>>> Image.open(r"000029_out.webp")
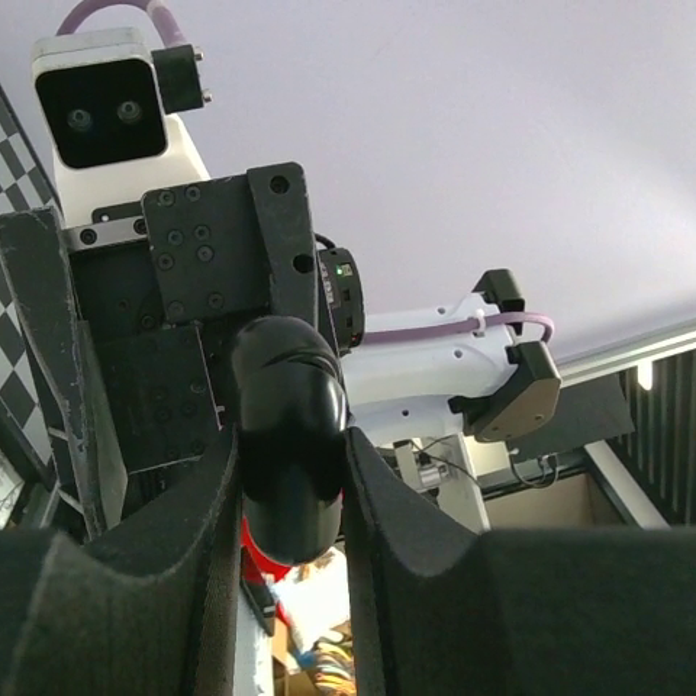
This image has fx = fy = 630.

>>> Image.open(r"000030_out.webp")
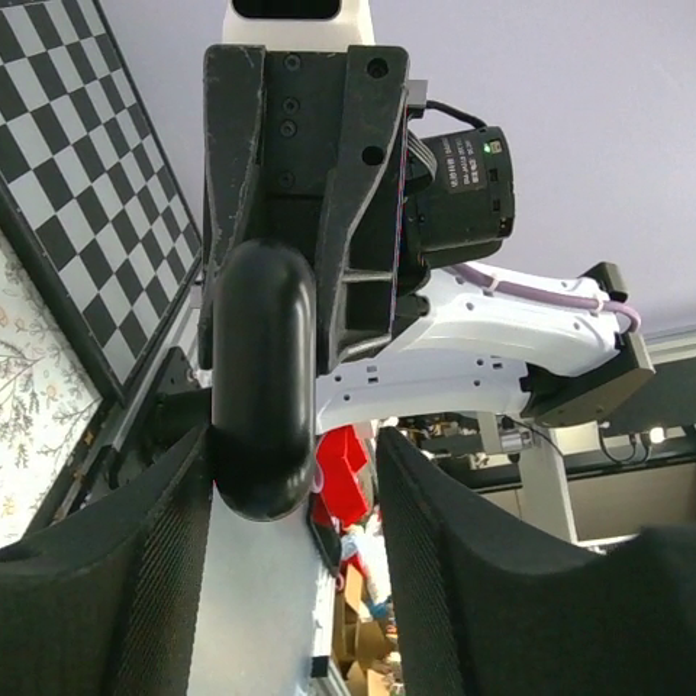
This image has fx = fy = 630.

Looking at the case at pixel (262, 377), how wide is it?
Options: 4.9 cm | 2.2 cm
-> 2.2 cm
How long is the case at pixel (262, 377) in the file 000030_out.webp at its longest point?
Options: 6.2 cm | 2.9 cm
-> 6.2 cm
